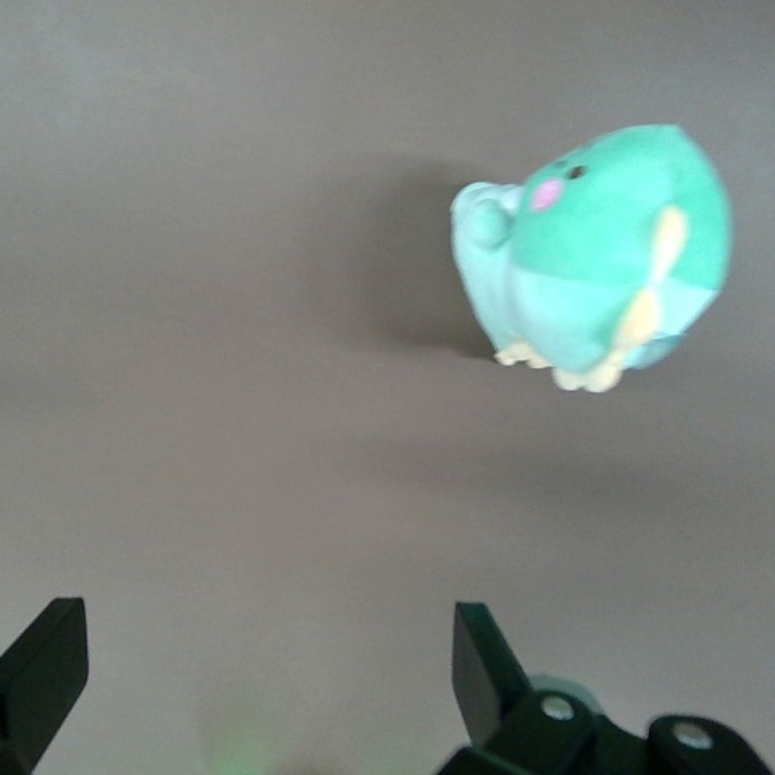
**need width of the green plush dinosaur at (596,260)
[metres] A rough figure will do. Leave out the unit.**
0.12

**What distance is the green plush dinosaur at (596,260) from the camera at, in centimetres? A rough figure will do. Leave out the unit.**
29

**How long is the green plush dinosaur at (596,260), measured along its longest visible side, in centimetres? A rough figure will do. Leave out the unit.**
17

